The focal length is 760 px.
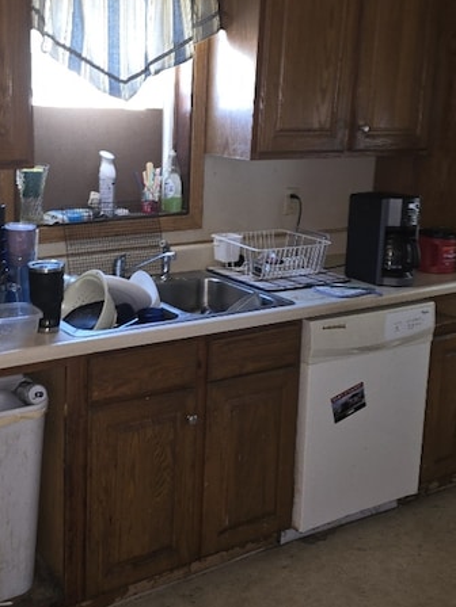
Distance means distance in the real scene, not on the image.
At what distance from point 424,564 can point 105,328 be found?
4.72 ft

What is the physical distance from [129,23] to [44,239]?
83 centimetres

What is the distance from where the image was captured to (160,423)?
7.74 feet

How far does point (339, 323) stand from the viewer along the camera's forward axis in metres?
2.66

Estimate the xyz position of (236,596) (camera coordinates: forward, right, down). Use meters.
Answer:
(2.56, 0.02, 0.95)

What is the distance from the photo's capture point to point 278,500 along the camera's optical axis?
108 inches

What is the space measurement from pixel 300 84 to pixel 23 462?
1654 mm

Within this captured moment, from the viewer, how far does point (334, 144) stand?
9.69 ft

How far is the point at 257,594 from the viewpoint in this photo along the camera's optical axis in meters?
2.58

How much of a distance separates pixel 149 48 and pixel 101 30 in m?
0.20

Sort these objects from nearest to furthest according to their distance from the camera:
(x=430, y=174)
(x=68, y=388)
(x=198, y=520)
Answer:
(x=68, y=388)
(x=198, y=520)
(x=430, y=174)

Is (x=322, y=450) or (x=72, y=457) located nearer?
(x=72, y=457)

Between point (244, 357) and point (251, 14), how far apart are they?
4.02ft

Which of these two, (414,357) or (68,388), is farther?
(414,357)

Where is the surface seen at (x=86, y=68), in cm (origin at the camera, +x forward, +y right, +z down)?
(257, -50, -83)

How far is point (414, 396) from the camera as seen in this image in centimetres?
298

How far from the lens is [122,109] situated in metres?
2.82

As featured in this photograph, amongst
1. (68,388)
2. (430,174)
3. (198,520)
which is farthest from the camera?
(430,174)

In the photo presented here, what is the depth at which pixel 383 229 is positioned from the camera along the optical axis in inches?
116

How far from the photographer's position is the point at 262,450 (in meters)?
2.64

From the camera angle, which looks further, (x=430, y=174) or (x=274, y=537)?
(x=430, y=174)

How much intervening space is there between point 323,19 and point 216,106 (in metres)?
0.51

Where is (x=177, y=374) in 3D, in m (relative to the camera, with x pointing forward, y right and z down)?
(2.35, -0.16, 0.22)
